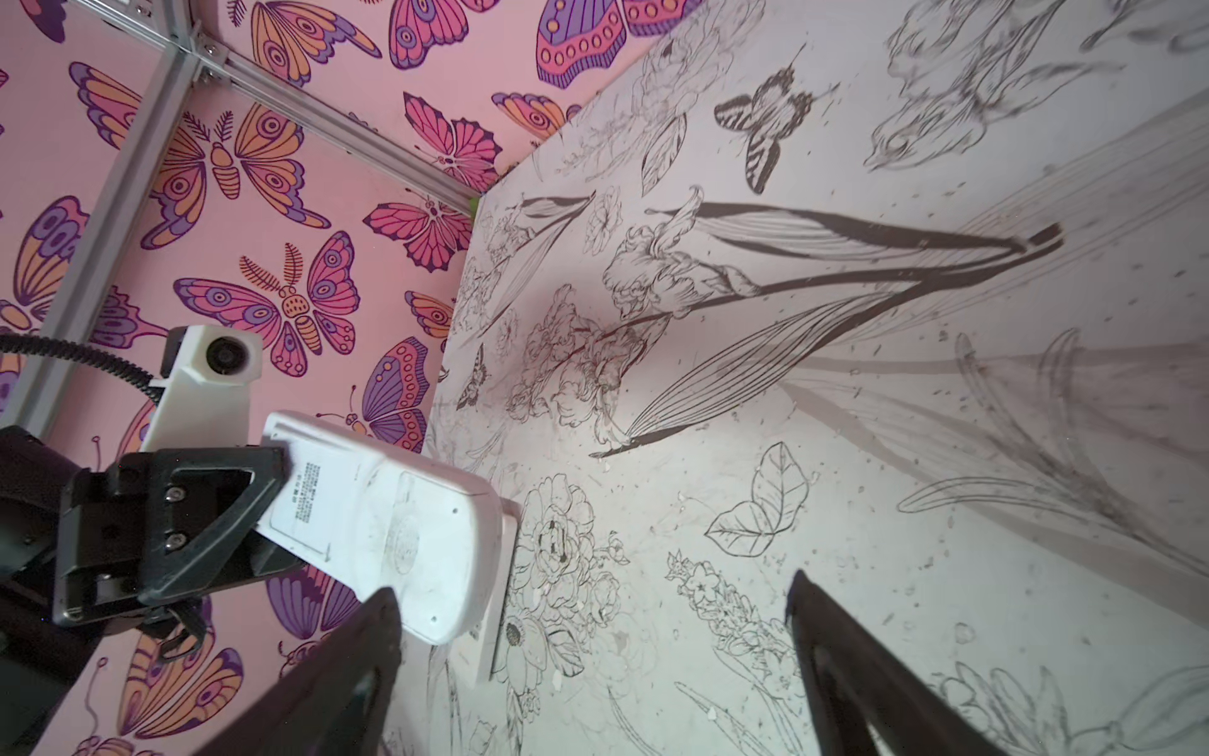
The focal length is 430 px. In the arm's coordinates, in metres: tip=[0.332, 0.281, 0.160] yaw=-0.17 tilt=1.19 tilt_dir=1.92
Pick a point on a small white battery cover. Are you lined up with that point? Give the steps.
Small white battery cover: at (384, 515)
Spot straight below the gripper: (860, 603)
Offset right in the picture ≈ -0.102 m
Offset up in the picture ≈ 0.030 m
Picture right, in the arm's axes = (cos(yaw), sin(yaw)) = (cos(-0.17), sin(-0.17)) = (0.986, -0.169)
Picture up, in the arm's axes = (-sin(yaw), cos(yaw)) = (0.169, 0.986)
Move = offset right × picture right + offset up × picture up = -0.102 × (0.986, -0.169) + 0.030 × (0.169, 0.986) = (-0.096, 0.047) m
Target = tip + move = (0.332, 0.281) + (-0.096, 0.047) = (0.236, 0.328) m
Length of the move = √((-0.096)² + 0.047²) = 0.107 m
Lined up (within 0.02 m)? 0.107 ≥ 0.02, so no
